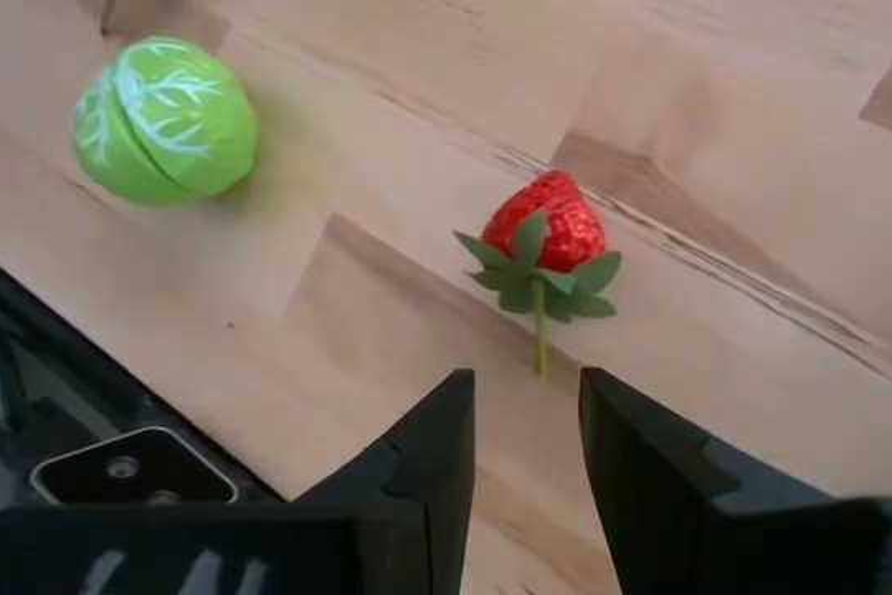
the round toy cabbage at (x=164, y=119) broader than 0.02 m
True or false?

True

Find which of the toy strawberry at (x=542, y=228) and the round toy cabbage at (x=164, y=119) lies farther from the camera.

The round toy cabbage

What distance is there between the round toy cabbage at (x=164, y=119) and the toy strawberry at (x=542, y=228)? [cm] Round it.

11 cm

